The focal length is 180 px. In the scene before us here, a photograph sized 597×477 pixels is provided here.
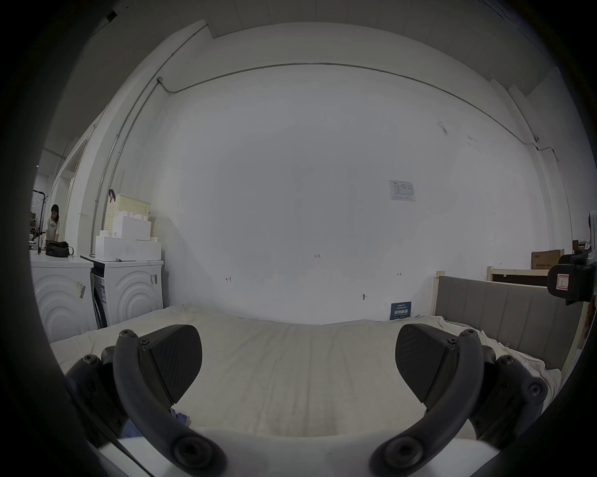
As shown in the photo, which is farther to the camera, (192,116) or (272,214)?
(192,116)

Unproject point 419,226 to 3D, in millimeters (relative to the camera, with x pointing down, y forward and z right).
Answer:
(-100, 1151, 925)

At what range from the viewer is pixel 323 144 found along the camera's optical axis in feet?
4.109

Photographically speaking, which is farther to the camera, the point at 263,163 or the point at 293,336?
the point at 263,163

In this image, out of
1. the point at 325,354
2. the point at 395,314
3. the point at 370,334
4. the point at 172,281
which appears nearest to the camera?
the point at 325,354

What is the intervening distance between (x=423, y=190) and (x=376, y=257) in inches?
28.29

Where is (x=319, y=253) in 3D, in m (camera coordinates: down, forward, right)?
(0.095, 1.183, 0.139)

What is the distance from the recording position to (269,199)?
1.239 metres

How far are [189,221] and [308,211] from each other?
977mm

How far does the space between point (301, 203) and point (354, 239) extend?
45.2 cm

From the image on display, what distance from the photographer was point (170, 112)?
56.94 inches

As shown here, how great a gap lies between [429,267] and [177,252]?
6.744 feet

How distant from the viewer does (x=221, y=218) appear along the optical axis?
4.113 feet

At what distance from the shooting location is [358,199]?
1.199 metres

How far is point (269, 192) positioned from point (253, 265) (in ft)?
1.785

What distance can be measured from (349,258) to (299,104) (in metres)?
1.405

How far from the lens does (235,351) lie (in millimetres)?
652

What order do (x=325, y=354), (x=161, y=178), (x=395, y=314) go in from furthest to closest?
(x=161, y=178) > (x=395, y=314) > (x=325, y=354)

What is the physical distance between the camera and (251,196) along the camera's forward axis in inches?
49.24

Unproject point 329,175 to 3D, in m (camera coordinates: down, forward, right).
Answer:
(-0.465, 1.227, 0.221)

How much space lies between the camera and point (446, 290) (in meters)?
0.888

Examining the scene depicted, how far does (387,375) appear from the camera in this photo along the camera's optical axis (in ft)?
1.539

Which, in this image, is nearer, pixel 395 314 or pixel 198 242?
pixel 395 314
